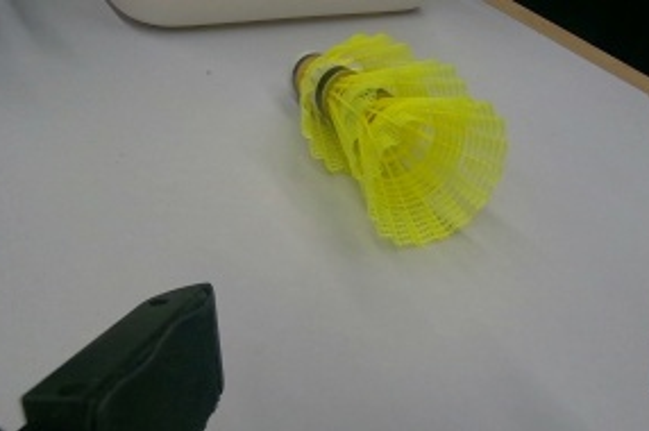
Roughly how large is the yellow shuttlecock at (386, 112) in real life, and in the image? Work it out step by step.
True size ≈ 10.5 cm
Edges: (331, 48), (473, 213)
Size in pixels = √((473 − 331)² + (213 − 48)²) = 218 px
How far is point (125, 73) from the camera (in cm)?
26.0
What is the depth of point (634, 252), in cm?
23.9
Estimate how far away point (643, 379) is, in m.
0.185
